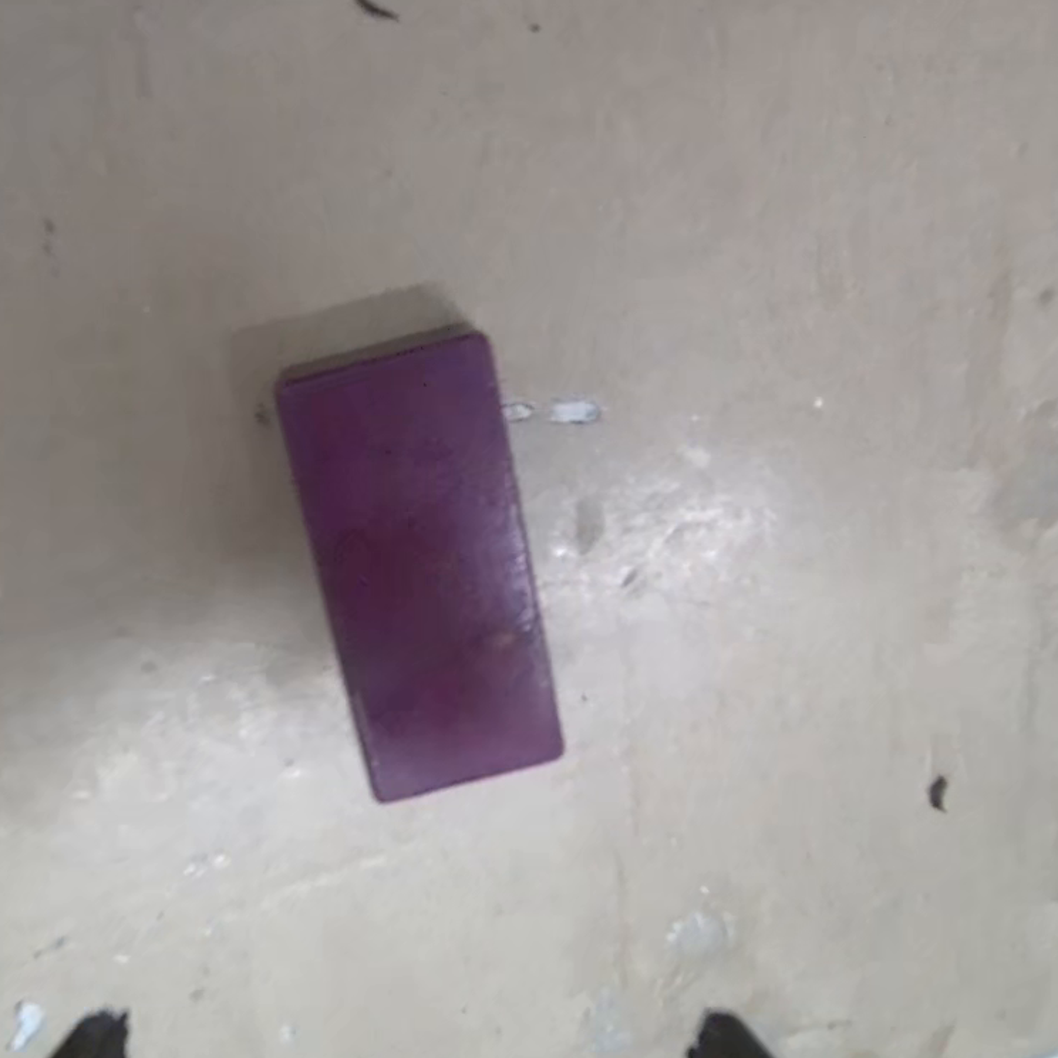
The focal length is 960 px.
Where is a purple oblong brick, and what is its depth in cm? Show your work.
Location: (418, 559)
Opposite edges: (375, 346), (483, 778)
Span in pixels = sqrt((483 - 375)^2 + (778 - 346)^2) = 445 px
Actual span ≈ 5.9 cm
Depth = focal length * actual span / span in pixels = 960 * 5.9 / 445 = 12.7 cm
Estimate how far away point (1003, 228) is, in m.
0.14
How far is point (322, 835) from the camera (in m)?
0.15
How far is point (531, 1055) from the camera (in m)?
0.17
